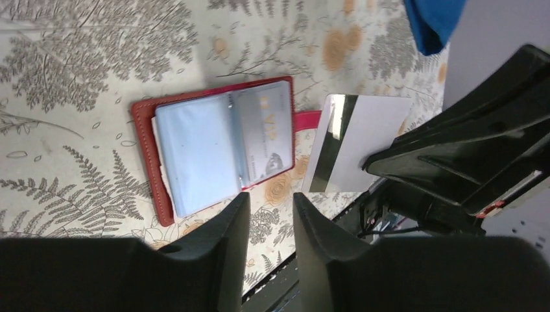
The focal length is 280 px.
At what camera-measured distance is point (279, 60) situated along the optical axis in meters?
0.27

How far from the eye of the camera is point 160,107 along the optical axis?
0.20 metres

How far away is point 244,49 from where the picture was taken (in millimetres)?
245

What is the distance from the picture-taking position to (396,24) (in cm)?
40.2

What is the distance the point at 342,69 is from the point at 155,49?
0.738 feet

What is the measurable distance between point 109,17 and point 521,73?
256 mm

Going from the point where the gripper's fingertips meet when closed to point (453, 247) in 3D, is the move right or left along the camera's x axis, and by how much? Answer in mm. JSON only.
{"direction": "right", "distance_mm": 23}

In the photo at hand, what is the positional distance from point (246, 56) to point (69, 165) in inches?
6.26

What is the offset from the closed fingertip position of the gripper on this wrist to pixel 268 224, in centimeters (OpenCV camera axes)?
(-0.7, 5.8, 17.7)

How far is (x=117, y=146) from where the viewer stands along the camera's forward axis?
19.6cm

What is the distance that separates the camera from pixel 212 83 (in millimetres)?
233

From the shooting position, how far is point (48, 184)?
0.17 meters

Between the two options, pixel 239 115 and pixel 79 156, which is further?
pixel 239 115

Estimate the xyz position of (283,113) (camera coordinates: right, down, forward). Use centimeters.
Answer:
(0.7, -4.6, 28.2)

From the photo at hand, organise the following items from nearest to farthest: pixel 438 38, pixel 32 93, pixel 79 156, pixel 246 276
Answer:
1. pixel 32 93
2. pixel 79 156
3. pixel 246 276
4. pixel 438 38

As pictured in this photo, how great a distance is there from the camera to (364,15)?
0.35m

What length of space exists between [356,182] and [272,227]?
0.15 meters

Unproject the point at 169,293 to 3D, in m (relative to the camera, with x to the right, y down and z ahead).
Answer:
(-0.016, 0.020, 0.042)

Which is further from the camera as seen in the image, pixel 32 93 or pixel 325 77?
pixel 325 77

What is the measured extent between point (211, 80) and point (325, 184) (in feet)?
0.41

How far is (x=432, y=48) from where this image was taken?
1.507 feet

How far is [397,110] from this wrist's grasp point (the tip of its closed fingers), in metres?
0.09

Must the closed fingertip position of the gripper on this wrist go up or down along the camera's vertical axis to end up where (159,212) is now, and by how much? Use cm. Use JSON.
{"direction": "down", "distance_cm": 2.5}

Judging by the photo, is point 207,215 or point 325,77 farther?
point 325,77

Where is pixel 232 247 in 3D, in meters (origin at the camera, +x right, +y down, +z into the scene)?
(-0.013, 0.025, 0.080)

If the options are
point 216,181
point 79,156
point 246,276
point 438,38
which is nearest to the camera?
point 79,156

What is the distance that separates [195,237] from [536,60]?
211 mm
